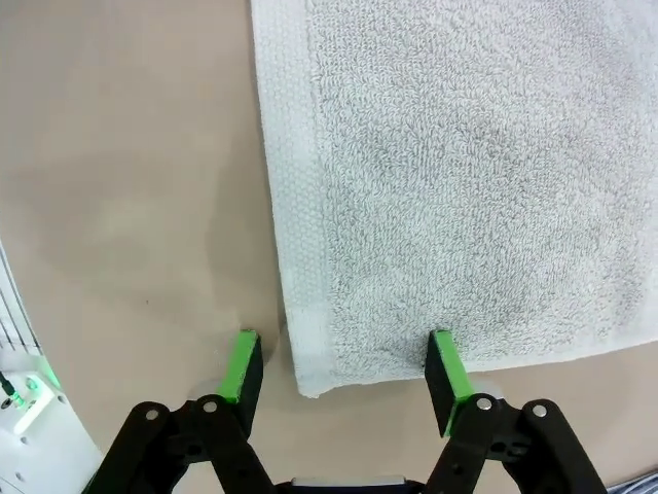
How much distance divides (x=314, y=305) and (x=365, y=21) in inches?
3.99

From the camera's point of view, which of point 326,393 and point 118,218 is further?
point 326,393

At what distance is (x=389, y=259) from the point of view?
133 millimetres

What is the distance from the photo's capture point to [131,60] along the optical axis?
103mm

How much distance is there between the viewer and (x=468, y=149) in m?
0.116

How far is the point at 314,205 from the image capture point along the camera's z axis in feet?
0.409

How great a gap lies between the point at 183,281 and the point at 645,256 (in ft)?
0.673

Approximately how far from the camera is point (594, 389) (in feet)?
0.538

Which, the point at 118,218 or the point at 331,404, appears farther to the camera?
the point at 331,404

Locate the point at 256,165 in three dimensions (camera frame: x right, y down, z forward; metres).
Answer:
(-0.024, -0.029, 0.119)

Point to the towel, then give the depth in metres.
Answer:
(463, 175), 0.120 metres

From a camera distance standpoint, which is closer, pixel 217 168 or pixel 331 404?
pixel 217 168

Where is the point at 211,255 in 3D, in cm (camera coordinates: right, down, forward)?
(-4.4, 0.0, 13.2)

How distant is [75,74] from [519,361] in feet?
0.726

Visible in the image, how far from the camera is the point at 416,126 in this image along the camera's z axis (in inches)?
4.47

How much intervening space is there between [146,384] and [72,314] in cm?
5.0

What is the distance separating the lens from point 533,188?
0.396ft

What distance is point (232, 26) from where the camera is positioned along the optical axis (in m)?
0.100
